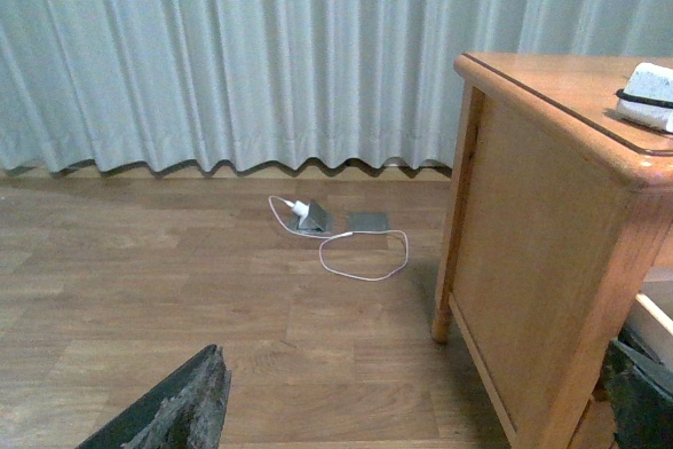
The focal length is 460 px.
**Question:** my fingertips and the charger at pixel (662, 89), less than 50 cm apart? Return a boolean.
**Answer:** True

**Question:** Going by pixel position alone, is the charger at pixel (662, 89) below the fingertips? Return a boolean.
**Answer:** False

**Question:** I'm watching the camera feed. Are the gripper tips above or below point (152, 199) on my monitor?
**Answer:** Below

